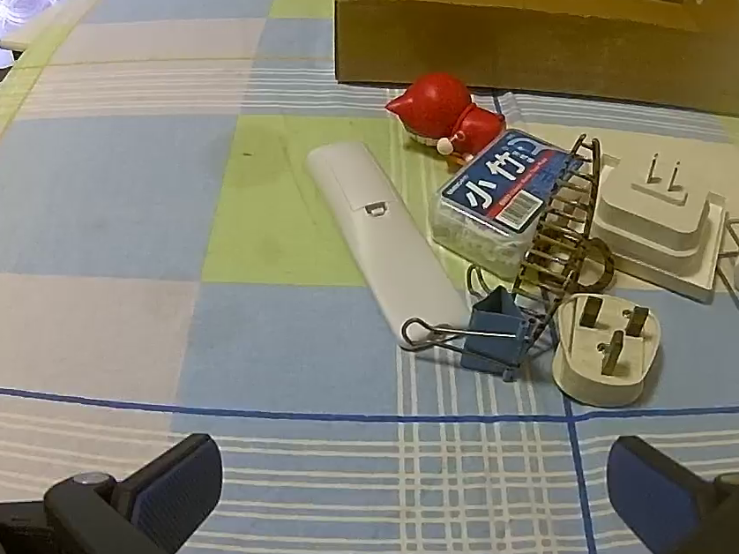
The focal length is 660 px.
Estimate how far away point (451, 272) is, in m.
0.34
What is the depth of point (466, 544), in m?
0.24
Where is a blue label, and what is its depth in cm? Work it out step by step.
Pixel: (504, 185)
Edges: (471, 160), (548, 200)
Apparent size = √((548 − 471)² + (200 − 160)²) = 87 px
Real size ≈ 4.7 cm
Depth = focal length × real size / apparent size = 660 × 4.7 / 87 = 35.7 cm
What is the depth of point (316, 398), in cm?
28.1
